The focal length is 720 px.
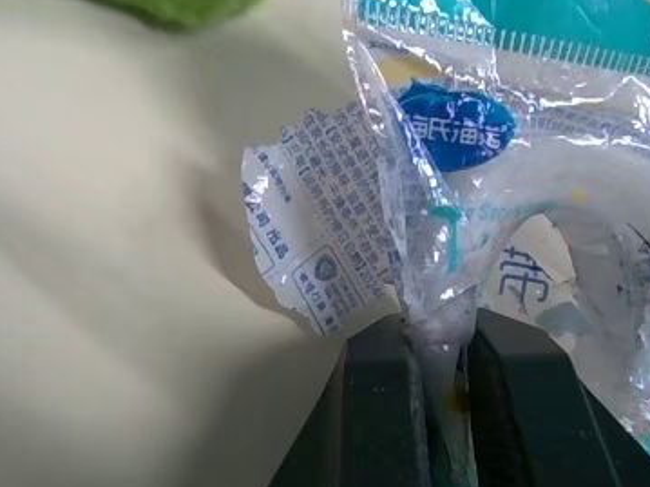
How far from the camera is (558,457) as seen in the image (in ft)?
0.207

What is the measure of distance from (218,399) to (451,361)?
3.3 centimetres

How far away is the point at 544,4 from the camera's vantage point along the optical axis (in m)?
0.091

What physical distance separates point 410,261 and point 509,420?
0.029 meters

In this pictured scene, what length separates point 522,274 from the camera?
10.4cm

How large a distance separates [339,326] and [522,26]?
1.92 inches

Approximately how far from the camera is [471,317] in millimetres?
91

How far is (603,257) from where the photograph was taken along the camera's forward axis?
0.322 feet

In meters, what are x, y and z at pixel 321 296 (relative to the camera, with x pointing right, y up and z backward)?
(0.000, -0.008, -0.102)

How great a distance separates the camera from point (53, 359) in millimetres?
93

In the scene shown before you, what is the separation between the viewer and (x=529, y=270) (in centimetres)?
10.4

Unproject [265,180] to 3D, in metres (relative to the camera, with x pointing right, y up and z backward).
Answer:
(-0.008, 0.009, -0.098)

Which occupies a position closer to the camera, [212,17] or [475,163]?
[475,163]

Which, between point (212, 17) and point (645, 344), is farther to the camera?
point (212, 17)

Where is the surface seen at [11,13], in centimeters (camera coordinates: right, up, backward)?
(-4.8, 3.6, -11.4)

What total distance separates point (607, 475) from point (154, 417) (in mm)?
58

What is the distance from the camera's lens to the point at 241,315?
109 millimetres

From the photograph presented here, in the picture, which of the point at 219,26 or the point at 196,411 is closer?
the point at 196,411

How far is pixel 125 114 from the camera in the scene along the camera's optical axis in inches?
4.57

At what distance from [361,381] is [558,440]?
2.1 centimetres

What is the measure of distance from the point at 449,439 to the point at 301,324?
0.032m
